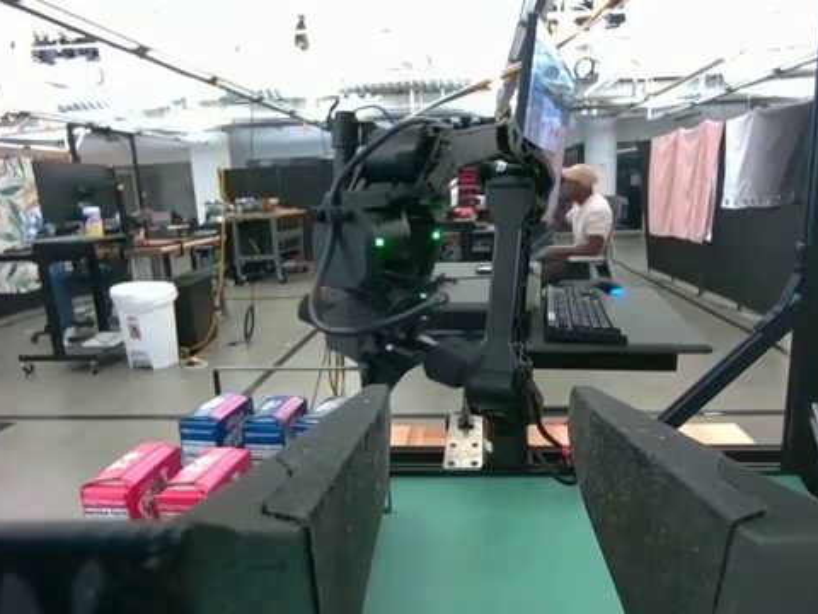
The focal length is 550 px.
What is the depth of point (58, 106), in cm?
492.8
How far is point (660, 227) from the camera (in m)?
5.990
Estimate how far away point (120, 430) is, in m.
2.924
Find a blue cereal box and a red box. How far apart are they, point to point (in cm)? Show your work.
Blue cereal box: at (212, 425), depth ≈ 52.3 cm
Red box: at (224, 463), depth ≈ 43.6 cm
Gap in the image plane ≈ 4.5 cm
Depth gap = 52.3 - 43.6 = 8.7 cm
Distance = sqrt(gap in the image plane^2 + depth gap^2) = sqrt(4.5^2 + 8.7^2) = 9.8 cm
